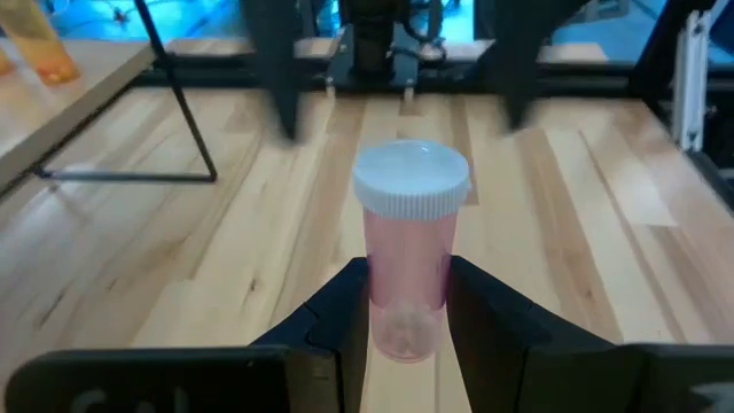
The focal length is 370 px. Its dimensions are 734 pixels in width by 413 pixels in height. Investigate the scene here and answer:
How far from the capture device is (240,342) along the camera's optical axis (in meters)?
0.273

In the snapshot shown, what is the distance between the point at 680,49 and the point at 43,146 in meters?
0.610

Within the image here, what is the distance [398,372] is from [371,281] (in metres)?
0.180

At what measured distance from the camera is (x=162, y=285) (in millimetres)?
311

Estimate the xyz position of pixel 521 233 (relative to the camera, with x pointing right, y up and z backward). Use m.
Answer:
(0.137, -0.021, -0.338)

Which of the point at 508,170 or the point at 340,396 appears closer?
the point at 340,396

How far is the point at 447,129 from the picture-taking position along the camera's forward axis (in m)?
0.459

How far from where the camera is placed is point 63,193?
1.303 ft

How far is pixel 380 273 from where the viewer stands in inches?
3.83

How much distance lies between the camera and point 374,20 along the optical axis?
18.42 inches

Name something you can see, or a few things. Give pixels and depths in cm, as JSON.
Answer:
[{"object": "white-capped pink bottle", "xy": [407, 263], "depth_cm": 9.2}]

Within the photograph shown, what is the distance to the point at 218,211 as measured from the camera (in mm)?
370

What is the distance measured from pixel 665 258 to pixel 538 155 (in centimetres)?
15.9

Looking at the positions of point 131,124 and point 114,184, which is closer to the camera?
point 114,184

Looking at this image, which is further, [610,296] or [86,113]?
[610,296]

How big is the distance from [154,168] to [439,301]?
424mm

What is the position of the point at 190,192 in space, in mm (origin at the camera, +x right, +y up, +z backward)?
(-191, 19, -392)

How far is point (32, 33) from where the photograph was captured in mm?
229
